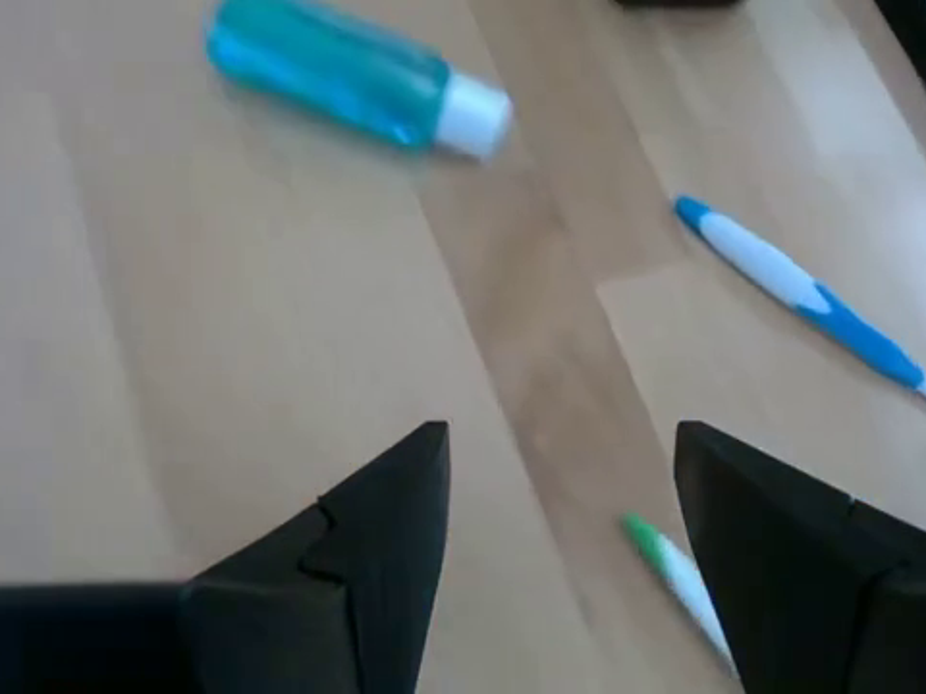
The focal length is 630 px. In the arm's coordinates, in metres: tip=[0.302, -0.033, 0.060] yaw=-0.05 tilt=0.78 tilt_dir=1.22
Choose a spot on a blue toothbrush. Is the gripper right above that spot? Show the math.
Blue toothbrush: pixel (743, 249)
Going straight down, the gripper lands at: (474, 501)
Gap right in the picture ≈ 0.099 m
Gap up in the picture ≈ 0.094 m
Picture right, in the arm's axes = (cos(yaw), sin(yaw)) = (cos(-0.05), sin(-0.05)) = (0.999, -0.050)
Picture up, in the arm's axes = (-sin(yaw), cos(yaw)) = (0.050, 0.999)
Move = gap right × picture right + gap up × picture up = 0.099 × (0.999, -0.050) + 0.094 × (0.050, 0.999) = (0.104, 0.089) m
Target = tip + move = (0.302, -0.033) + (0.104, 0.089) = (0.406, 0.056) m
Length of the move = √(0.104² + 0.089²) = 0.137 m
Lined up (within 0.02 m)? 0.137 ≥ 0.02, so no
